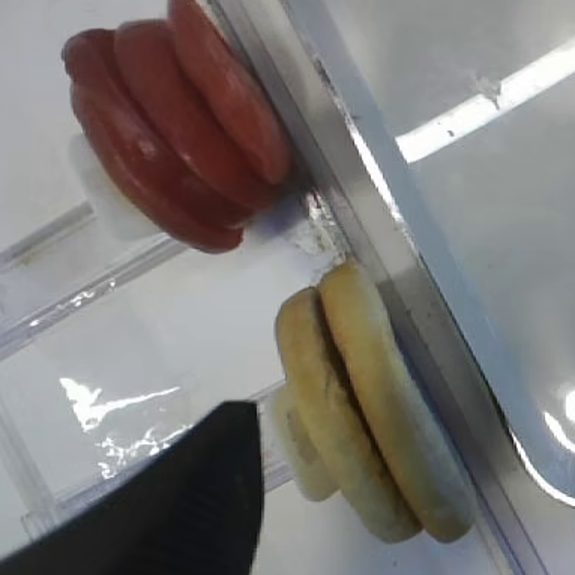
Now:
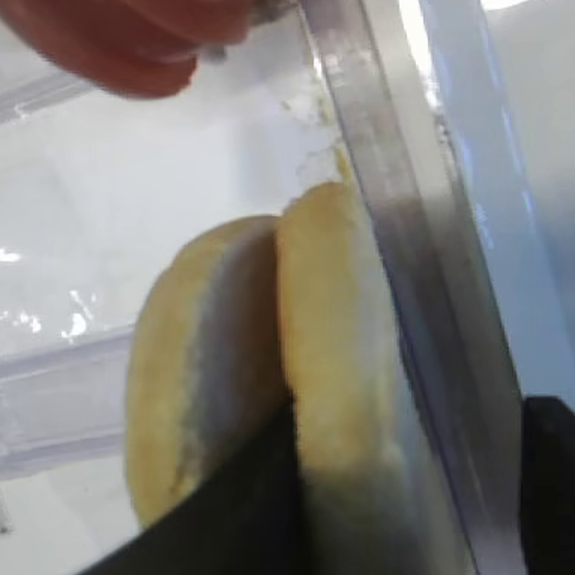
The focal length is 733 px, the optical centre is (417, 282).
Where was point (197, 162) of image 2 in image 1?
[241, 294]
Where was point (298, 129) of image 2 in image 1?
[306, 258]
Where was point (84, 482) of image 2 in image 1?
hidden
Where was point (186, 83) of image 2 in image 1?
[241, 240]
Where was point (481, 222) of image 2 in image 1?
[434, 284]
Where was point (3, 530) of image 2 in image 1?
out of view
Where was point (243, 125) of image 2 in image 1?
[270, 262]
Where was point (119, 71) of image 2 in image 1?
[210, 235]
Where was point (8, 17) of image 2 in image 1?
[152, 214]
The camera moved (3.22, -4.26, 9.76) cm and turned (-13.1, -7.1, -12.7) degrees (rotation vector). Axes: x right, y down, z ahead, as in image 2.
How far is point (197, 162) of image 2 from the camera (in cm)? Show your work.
Same point in image 1: (241, 294)
Lens distortion: small
Corrected for the turn = (241, 294) rotated by (13.1, 7.1, 12.7) degrees = (351, 97)
Parallax in x = 351 - 197 = 154 px
Pixels from centre = 351 - 417 = -66 px
Depth = (focal length · move right - pixels from centre · move ahead) / parallax = (733 · 3.22 - (-66) · 9.76) / 154 = (2360.26 - (-644.16)) / 154 = 3004.42 / 154 = 19.5 cm
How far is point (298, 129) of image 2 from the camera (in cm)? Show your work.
Same point in image 1: (306, 258)
Lens distortion: small
Corrected for the turn = (306, 258) rotated by (13.1, 7.1, 12.7) degrees = (422, 74)
Parallax in x = 422 - 298 = 124 px
Pixels from centre = 422 - 417 = 5 px
Depth = (focal length · move right - pixels from centre · move ahead) / parallax = (733 · 3.22 - 5 · 9.76) / 124 = (2360.26 - 48.8) / 124 = 2311.46 / 124 = 18.6 cm
